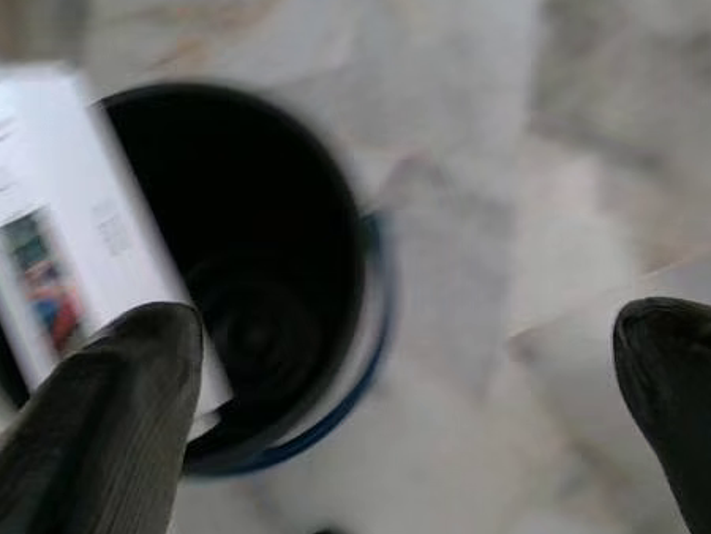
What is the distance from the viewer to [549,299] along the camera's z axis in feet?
2.37

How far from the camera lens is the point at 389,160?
0.78 meters

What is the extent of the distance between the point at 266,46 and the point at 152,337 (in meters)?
0.82

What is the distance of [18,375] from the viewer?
18.10 inches

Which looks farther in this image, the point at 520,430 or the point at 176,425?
the point at 520,430

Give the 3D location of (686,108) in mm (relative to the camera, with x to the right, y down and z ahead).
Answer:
(413, -199, 828)

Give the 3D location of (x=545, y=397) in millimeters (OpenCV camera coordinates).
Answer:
(201, 139, 691)

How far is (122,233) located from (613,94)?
0.64 metres

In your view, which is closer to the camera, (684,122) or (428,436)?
(428,436)

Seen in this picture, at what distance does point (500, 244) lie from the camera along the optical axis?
0.74m

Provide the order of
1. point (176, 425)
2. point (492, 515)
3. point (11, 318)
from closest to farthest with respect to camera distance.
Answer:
point (176, 425) < point (11, 318) < point (492, 515)

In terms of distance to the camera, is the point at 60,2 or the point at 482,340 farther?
the point at 60,2

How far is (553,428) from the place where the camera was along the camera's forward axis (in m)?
0.68

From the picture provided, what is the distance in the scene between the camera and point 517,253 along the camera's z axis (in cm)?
73.8

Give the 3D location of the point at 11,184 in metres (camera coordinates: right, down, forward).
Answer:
(-0.244, -0.059, 0.445)

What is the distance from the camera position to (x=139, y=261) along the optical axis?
467 mm

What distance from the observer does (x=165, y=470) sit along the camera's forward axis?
81 mm

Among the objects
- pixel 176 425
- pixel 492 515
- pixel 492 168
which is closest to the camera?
pixel 176 425

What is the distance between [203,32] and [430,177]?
0.36 m

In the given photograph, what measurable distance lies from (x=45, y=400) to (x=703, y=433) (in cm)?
7.6

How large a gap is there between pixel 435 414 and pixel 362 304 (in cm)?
29.5

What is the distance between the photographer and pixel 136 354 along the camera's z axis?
0.234 feet

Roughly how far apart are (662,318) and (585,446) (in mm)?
647
